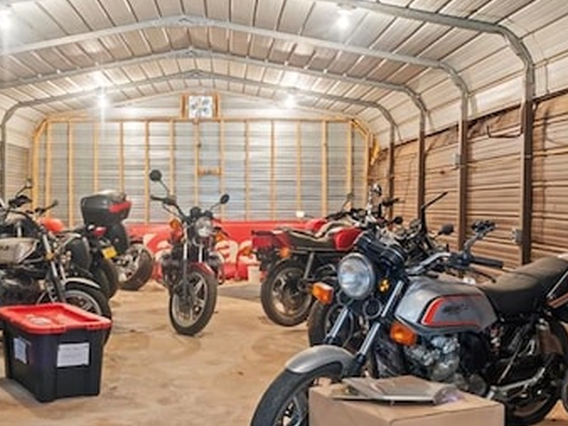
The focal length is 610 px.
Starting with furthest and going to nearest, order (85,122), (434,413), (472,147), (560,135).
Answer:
(85,122), (472,147), (560,135), (434,413)

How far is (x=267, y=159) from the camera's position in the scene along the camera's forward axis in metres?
10.2

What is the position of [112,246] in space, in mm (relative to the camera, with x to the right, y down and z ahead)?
(-1906, 373, 6526)

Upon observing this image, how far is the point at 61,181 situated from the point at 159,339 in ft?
17.9

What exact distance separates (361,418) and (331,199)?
27.1 ft

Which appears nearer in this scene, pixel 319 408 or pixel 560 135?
pixel 319 408

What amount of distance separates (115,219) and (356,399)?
4.90 metres

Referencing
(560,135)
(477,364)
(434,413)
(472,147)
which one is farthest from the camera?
(472,147)

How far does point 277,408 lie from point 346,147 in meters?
8.20

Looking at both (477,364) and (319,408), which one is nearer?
(319,408)

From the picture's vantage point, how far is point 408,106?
27.4 feet

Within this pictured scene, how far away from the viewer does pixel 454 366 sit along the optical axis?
282 centimetres

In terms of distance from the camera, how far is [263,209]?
10165 mm

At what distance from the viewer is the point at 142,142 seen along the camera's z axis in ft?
32.4

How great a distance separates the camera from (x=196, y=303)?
5.47m

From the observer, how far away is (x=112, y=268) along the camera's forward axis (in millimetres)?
6404

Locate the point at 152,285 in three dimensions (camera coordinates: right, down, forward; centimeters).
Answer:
(-189, 103, 855)

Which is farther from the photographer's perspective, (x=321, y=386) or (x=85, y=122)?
(x=85, y=122)

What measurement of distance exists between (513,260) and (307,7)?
285cm

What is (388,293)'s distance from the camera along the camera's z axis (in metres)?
2.75

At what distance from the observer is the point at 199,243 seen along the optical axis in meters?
5.82

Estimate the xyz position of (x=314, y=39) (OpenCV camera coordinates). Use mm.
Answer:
(303, -1823, 6353)

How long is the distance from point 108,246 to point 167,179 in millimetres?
3719
